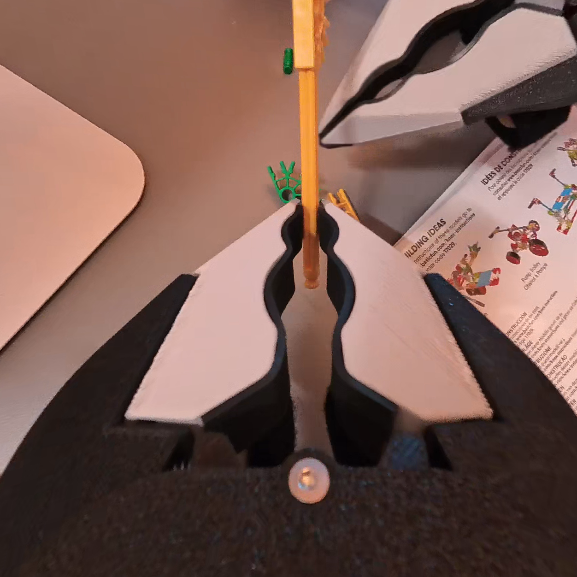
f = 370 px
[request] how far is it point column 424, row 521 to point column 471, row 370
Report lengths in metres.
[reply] My estimate is 0.030 m.
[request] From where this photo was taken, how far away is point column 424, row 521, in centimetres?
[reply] Point column 424, row 521 sits about 5.0 cm away.
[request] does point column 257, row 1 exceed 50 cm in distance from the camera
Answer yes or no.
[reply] No.
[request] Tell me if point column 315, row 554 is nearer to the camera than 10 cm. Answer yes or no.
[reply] Yes.
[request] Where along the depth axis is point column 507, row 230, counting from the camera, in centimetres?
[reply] It's about 20.7 cm away.
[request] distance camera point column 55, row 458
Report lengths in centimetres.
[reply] About 6.4 cm from the camera.
